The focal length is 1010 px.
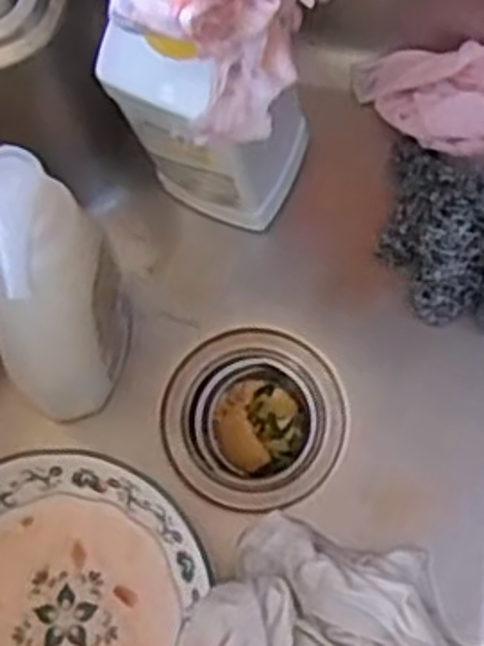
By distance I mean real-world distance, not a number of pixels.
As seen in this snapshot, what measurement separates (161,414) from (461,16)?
320mm

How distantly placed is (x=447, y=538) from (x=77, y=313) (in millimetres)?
263

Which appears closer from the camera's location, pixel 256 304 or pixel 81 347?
pixel 81 347

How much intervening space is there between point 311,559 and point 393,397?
11.7 centimetres

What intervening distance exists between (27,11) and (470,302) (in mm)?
311

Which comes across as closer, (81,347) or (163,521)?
(81,347)

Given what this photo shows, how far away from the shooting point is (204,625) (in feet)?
1.780

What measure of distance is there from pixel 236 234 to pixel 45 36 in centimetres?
20.7

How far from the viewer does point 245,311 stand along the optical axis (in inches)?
25.38

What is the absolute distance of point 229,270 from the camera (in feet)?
2.141

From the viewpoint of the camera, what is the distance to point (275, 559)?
1.865ft

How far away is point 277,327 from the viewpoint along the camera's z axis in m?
0.642

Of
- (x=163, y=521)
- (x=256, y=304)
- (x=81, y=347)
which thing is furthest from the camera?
(x=256, y=304)

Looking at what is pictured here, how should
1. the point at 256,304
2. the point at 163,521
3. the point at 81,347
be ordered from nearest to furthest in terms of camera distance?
1. the point at 81,347
2. the point at 163,521
3. the point at 256,304

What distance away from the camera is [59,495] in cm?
59.6

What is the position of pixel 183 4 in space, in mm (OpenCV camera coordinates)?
(-23, -122, 378)

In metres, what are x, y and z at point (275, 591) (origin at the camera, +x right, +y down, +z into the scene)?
(0.018, 0.141, 0.554)

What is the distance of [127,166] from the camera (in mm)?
644

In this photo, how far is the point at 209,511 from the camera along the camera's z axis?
2.013 ft

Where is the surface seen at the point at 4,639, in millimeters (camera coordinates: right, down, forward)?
(-132, 174, 581)

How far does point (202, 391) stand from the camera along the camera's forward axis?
0.642m

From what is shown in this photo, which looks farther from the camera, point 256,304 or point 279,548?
point 256,304

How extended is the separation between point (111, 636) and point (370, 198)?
30.9 centimetres
